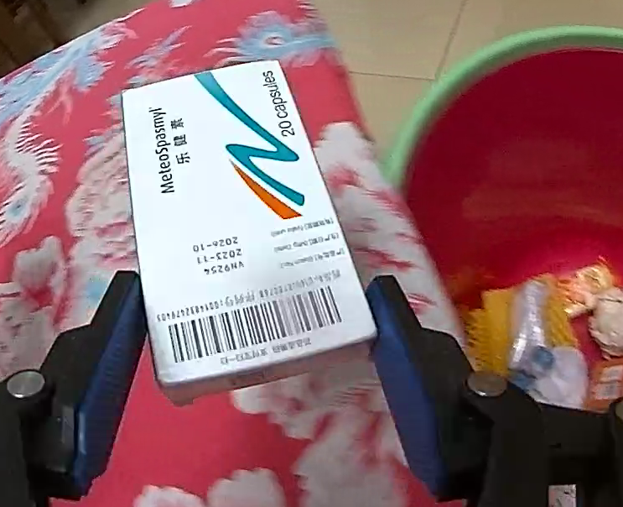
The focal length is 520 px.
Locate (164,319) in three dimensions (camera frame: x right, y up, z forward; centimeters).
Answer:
(-3.2, -1.5, 11.0)

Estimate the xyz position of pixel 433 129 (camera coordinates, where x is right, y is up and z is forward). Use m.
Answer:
(0.069, 0.067, 0.277)

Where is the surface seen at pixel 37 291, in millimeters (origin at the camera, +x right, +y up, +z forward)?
(-149, -26, 257)

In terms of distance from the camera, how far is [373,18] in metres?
1.212

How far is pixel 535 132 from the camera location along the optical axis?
1.044 ft

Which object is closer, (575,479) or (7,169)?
(575,479)

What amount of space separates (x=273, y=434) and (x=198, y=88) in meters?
0.125

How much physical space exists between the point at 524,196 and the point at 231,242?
0.308 meters

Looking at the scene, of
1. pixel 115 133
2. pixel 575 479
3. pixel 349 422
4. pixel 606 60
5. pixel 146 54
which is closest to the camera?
pixel 575 479

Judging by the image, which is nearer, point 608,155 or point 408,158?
point 408,158

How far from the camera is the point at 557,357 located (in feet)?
1.231

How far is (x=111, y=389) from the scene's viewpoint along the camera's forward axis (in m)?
0.087

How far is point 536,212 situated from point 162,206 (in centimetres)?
34.1

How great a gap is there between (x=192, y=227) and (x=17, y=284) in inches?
8.00

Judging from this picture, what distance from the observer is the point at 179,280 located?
0.374 ft

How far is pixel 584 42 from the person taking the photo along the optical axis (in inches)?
10.45

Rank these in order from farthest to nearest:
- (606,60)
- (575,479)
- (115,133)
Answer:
1. (115,133)
2. (606,60)
3. (575,479)

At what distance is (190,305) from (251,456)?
3.77 inches

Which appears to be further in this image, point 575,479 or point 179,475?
point 179,475

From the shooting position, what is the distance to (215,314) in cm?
11.1

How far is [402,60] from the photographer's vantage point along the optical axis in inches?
43.15

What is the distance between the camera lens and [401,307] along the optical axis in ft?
0.357

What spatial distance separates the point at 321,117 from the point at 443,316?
128mm
